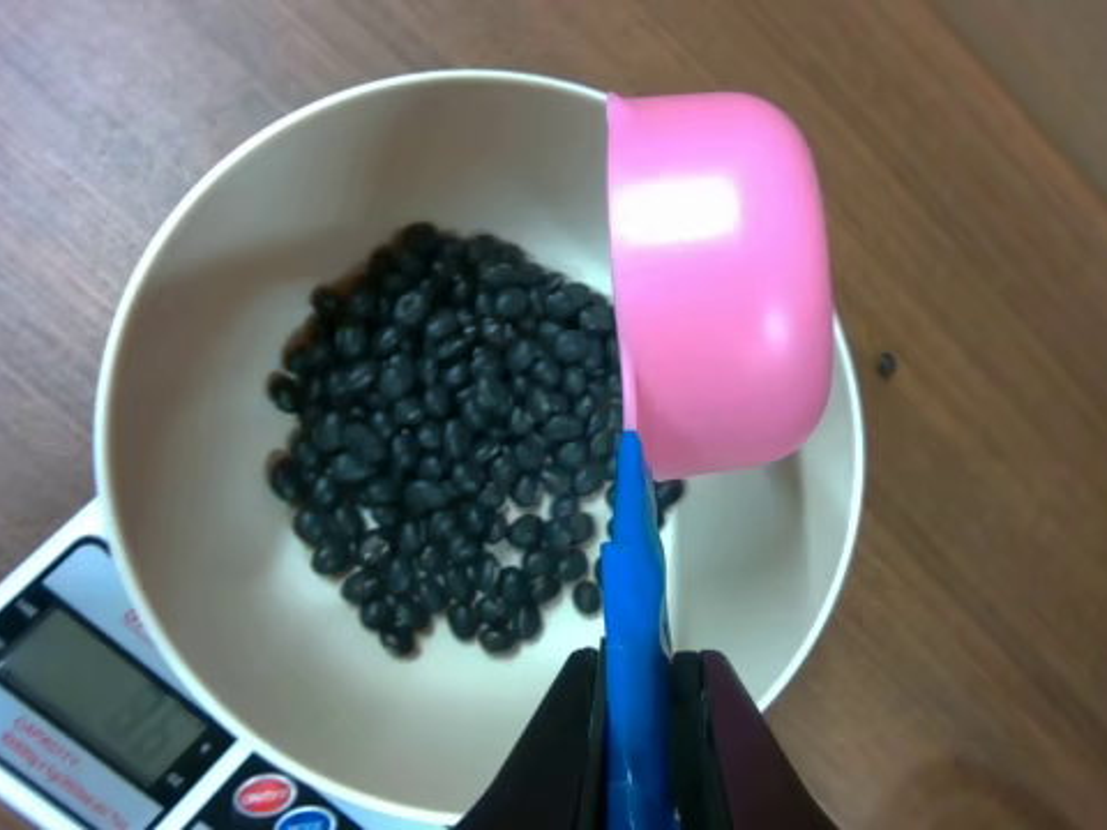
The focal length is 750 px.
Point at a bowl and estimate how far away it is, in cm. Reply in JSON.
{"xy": [462, 151], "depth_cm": 19.7}
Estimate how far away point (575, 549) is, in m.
0.222
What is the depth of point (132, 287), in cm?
14.2
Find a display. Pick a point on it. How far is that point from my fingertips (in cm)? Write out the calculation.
Where the fingertips would meet: pixel (650, 688), depth ≈ 9.5 cm
Display: pixel (72, 676), depth ≈ 19.6 cm
Forward = object depth - fingertip depth = 19.6 - 9.5 = 10.1 cm
Right of the fingertips ≈ -15.3 cm
Down from the fingertips ≈ 3.5 cm
Distance = sqrt(forward^2 + right^2 + down^2) = sqrt(10.1^2 + (-15.3)^2 + 3.5^2) = 18.7 cm
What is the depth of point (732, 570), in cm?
21.3
